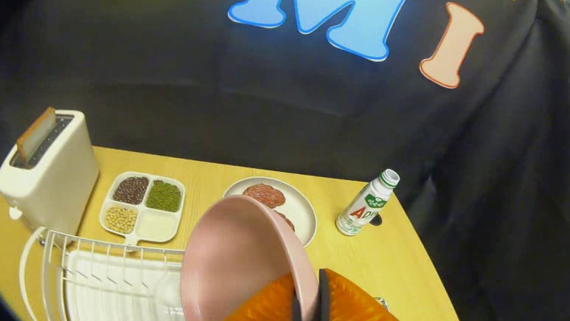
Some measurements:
What's the distance from my viewpoint to the spot at (219,122)? Answer in a sentence.
Answer:
In camera coordinates, the spot at (219,122) has a depth of 541 millimetres.
Under 300 millimetres from the camera, the four-part tray at (143,206)? Return a boolean.
Answer:
false
Which is further into the scene, the spot at (436,23) or the plate at (233,256)? Answer in a sentence.
Answer:
Of the spot at (436,23) and the plate at (233,256), the more remote from the camera is the spot at (436,23).
Along the viewing direction, how far away is the spot at (164,156)? Answer in a sentence.
Answer:
By my estimate, the spot at (164,156) is 545 millimetres from the camera.
